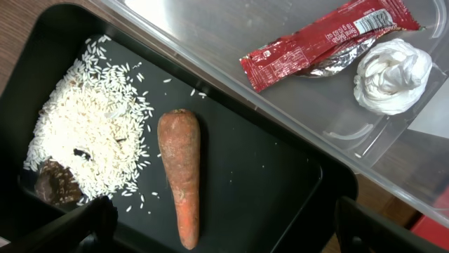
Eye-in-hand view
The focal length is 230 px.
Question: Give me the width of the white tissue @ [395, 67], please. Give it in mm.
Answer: 48 millimetres

